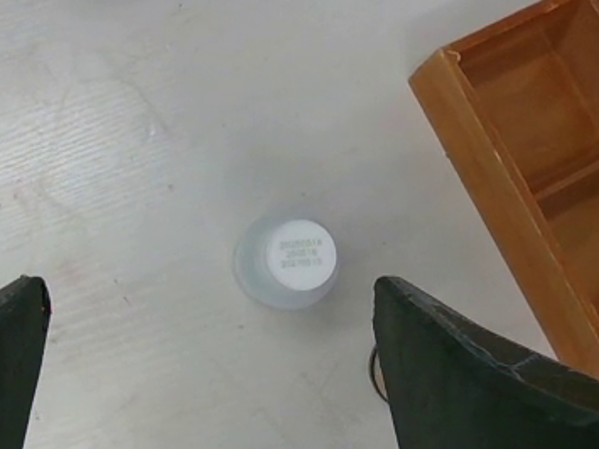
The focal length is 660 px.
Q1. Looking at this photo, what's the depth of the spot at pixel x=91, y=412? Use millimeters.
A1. 336 mm

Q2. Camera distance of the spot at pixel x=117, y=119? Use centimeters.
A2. 35.6 cm

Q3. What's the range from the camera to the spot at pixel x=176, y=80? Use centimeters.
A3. 36.4 cm

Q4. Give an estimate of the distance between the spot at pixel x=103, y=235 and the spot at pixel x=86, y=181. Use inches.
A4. 1.2 in

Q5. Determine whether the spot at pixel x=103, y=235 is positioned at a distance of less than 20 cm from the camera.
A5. no

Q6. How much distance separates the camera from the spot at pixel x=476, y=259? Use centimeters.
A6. 38.0 cm

